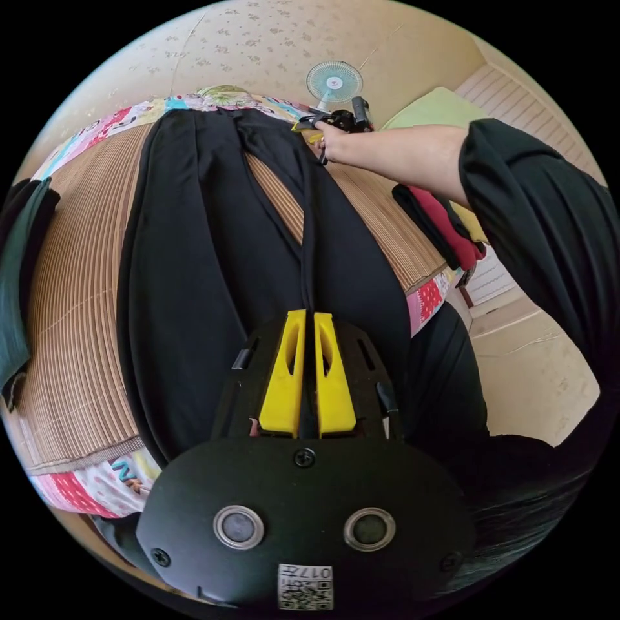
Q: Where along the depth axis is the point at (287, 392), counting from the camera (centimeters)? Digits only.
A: 7.3
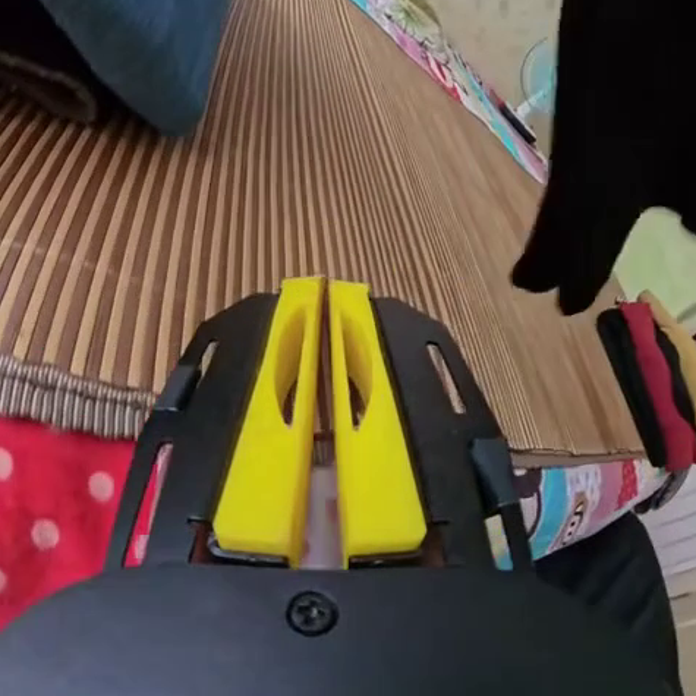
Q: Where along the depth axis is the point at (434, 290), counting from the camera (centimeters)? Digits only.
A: 33.5
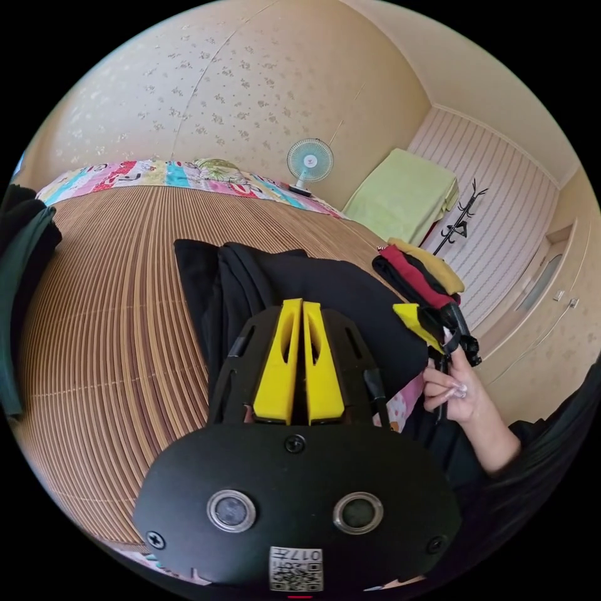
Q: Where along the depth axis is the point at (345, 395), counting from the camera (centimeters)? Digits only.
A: 6.7
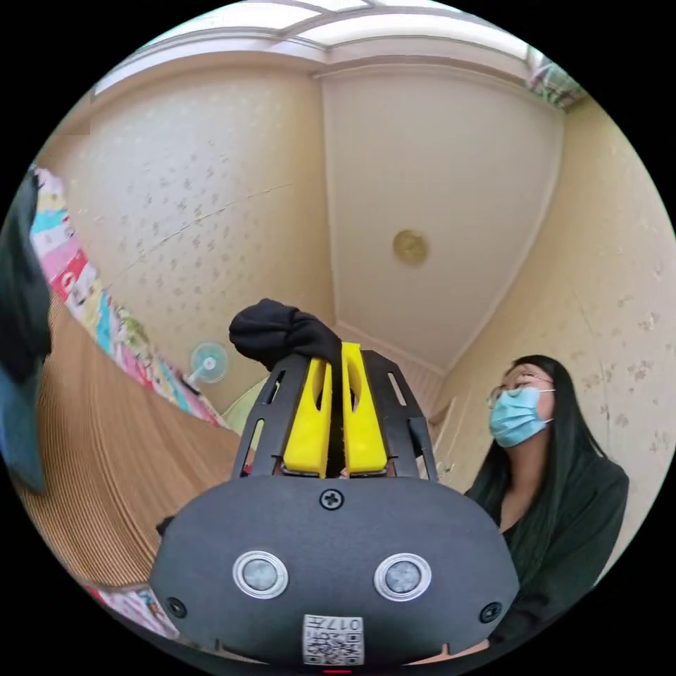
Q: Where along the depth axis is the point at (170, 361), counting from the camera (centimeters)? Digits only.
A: 146.7
